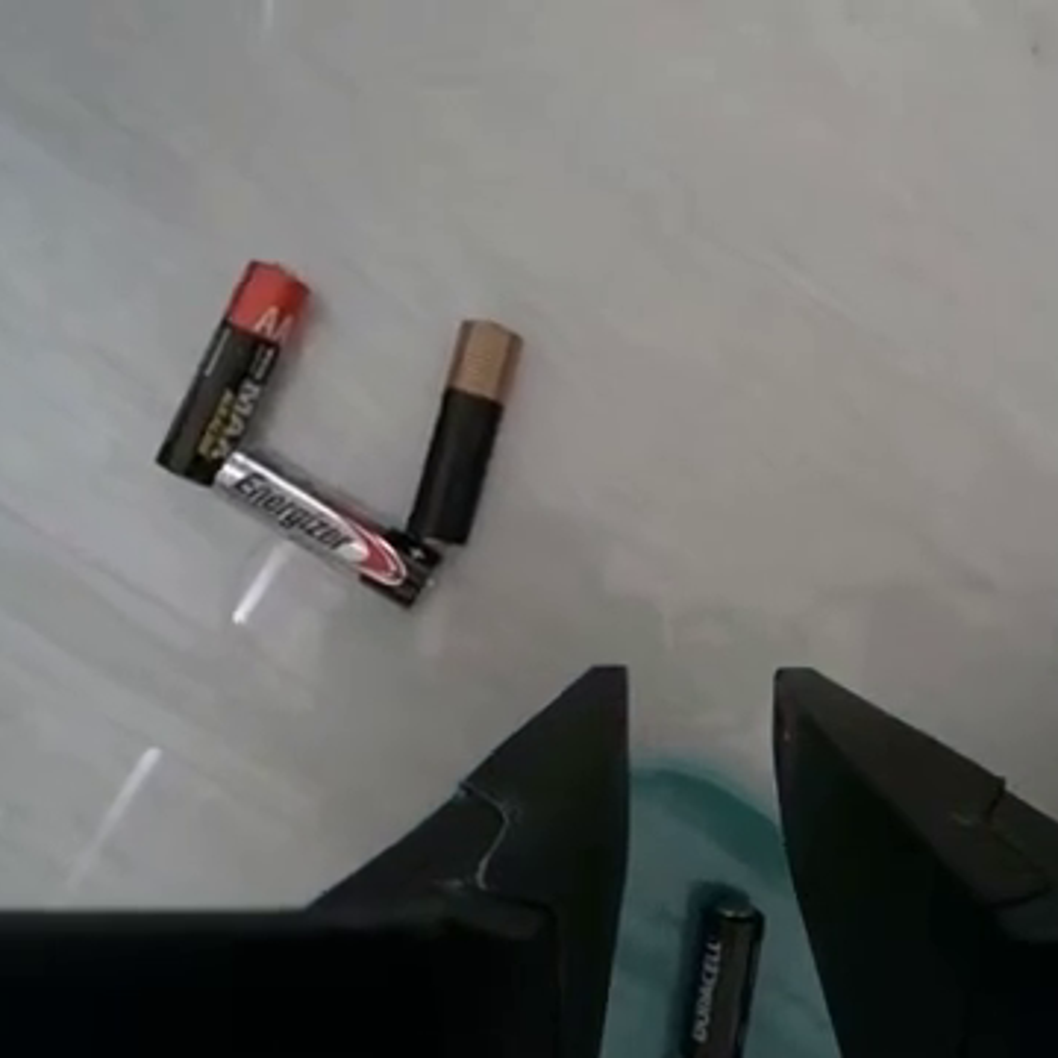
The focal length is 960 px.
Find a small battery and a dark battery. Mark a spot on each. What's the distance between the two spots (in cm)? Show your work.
Small battery: at (277, 495), depth ≈ 20.6 cm
Dark battery: at (218, 407), depth ≈ 20.2 cm
Gap in the image plane ≈ 2.2 cm
Depth gap = 20.6 - 20.2 = 0.4 cm
Total distance = √(gap in the image plane² + depth gap²) = √(2.2² + 0.4²) = 2.2 cm
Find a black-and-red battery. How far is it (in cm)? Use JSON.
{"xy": [389, 556], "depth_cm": 20.5}
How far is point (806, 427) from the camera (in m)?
0.221
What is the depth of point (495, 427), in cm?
20.9
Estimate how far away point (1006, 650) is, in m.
0.223
